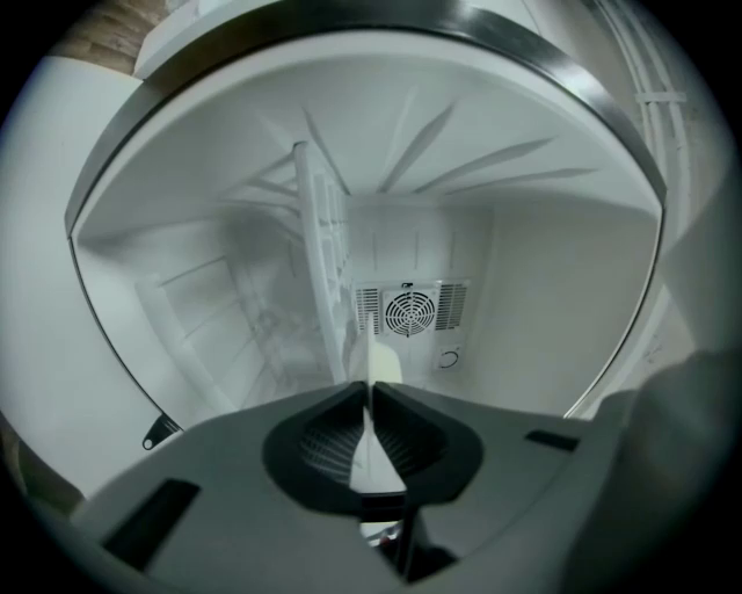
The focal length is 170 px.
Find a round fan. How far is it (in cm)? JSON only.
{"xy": [410, 312], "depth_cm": 27.4}
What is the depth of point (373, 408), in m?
0.100
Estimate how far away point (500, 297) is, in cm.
23.3
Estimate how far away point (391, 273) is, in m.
0.255
